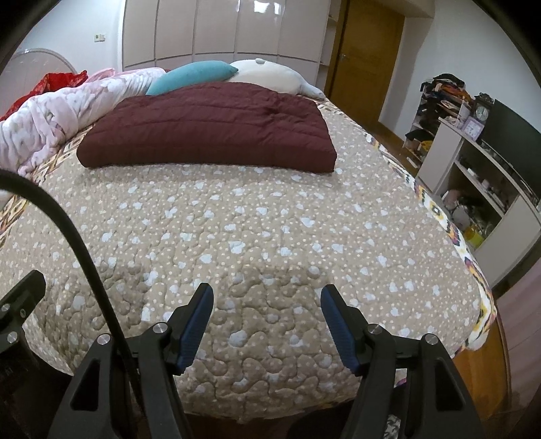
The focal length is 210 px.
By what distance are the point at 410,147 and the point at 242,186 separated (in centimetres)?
241.4

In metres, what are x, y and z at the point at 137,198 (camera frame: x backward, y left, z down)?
(-0.256, 0.187, -0.050)

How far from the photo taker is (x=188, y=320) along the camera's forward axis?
8.1 cm

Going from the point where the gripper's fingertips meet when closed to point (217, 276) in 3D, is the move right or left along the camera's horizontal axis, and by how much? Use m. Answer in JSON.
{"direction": "left", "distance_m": 0.048}

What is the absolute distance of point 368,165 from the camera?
38.8cm

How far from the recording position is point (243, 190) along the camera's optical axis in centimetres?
28.3

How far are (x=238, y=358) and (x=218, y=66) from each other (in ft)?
3.312

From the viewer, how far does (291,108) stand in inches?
15.07

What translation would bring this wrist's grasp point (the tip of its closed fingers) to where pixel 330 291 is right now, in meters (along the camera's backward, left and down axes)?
(0.023, -0.033, -0.004)

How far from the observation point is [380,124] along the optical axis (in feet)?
8.392

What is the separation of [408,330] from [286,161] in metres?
0.288

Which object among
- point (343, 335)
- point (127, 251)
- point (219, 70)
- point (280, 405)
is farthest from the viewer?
point (219, 70)

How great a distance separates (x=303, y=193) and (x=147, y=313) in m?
0.247

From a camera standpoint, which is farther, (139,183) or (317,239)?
(139,183)

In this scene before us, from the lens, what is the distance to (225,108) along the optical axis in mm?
308

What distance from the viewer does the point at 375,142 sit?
1.794 ft

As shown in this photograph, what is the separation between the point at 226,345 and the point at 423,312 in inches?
8.60

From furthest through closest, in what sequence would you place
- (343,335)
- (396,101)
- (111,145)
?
(396,101)
(111,145)
(343,335)

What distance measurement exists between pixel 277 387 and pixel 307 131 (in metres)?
0.355

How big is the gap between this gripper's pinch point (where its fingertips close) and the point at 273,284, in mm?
65

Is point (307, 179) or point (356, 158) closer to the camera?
point (307, 179)

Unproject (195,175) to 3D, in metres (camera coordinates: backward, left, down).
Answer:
(-0.300, 0.111, -0.089)

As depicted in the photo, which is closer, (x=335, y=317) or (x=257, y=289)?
(x=335, y=317)

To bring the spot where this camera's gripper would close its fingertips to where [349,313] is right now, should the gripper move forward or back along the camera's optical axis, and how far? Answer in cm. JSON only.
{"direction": "back", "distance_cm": 4.2}

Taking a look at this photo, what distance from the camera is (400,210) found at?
296 millimetres

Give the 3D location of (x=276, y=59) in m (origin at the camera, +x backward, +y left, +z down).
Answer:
(-1.530, -0.095, -1.729)

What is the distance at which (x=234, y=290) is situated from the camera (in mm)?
184
